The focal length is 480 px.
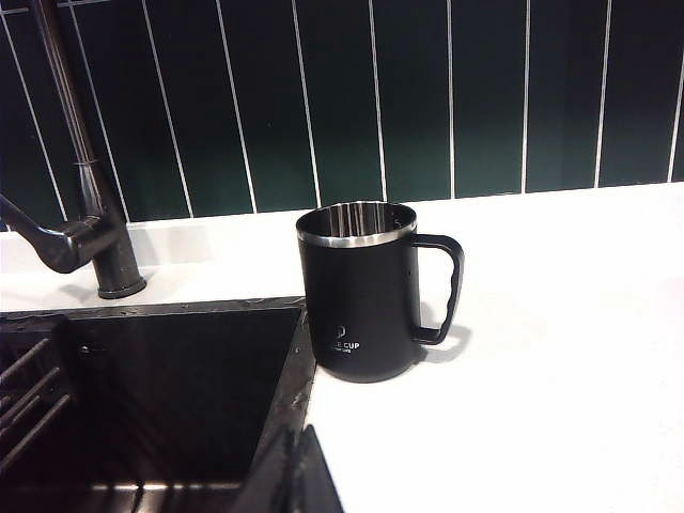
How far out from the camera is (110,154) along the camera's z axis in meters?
0.565

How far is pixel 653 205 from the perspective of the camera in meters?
0.530

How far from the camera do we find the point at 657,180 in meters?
0.536

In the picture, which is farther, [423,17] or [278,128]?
[278,128]

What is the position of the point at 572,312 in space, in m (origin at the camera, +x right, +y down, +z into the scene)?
(0.185, 0.048, 0.404)

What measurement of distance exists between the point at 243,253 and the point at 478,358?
1.071 ft

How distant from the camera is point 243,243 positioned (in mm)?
579

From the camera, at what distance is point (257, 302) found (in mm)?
465

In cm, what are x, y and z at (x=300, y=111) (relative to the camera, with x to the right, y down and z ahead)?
(-5.2, -15.7, 53.4)

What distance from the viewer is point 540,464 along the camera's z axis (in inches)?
10.29

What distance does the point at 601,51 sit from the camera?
1.617ft

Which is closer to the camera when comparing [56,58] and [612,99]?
[56,58]

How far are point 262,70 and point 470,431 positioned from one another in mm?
414

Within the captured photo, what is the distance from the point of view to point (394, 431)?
0.295m

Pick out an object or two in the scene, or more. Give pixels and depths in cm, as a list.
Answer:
- small white logo (342, 340): 33.0 cm
- mug (364, 292): 31.9 cm

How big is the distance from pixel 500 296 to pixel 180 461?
36.8cm

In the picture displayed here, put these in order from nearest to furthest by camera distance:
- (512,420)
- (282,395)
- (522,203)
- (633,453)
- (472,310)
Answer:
(633,453)
(512,420)
(282,395)
(472,310)
(522,203)

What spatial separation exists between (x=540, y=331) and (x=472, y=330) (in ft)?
0.167
